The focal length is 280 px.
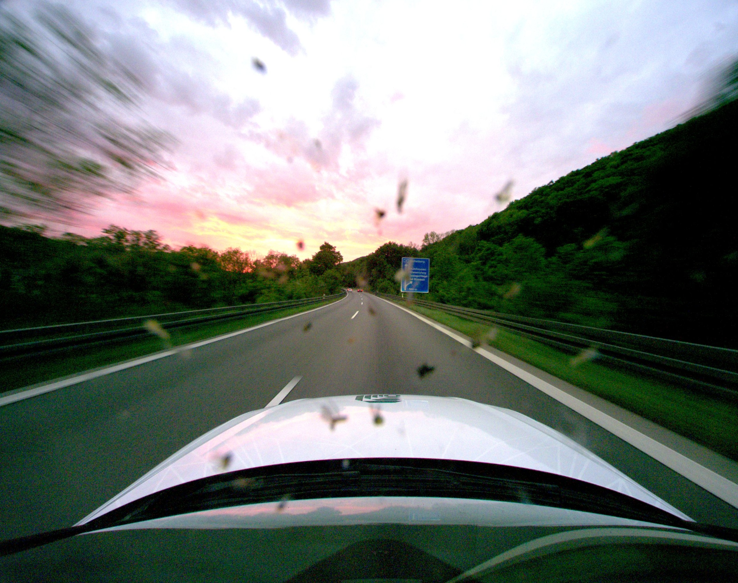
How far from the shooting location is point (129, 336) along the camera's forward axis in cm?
688

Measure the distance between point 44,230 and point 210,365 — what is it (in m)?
12.0

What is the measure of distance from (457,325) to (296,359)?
7294mm

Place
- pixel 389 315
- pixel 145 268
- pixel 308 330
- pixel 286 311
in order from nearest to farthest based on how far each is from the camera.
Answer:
pixel 308 330 → pixel 389 315 → pixel 286 311 → pixel 145 268

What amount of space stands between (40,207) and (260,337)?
8663mm

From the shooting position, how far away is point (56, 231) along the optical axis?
39.7 ft

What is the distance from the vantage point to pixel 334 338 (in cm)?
931

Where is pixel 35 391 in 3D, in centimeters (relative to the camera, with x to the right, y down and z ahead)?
(-538, 160, 438)

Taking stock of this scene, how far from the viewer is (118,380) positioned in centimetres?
492

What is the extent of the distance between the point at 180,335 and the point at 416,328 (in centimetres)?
846

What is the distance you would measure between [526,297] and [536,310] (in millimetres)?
2594

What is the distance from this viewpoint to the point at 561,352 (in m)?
5.87

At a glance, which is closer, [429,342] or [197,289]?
[429,342]

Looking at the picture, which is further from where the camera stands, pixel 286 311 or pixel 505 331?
pixel 286 311

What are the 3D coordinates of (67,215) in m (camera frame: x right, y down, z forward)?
(-14.07, -3.36, 12.66)

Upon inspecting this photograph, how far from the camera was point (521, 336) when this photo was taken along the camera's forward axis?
290 inches

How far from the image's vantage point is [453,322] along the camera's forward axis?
12339 millimetres

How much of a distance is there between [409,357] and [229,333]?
7755mm

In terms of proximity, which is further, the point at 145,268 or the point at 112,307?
the point at 145,268

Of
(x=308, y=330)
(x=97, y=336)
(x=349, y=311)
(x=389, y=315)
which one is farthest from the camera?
(x=349, y=311)

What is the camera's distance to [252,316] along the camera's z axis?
573 inches

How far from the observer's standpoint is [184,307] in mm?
15893

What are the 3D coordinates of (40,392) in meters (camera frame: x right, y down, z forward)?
(-5.19, 1.58, 4.30)
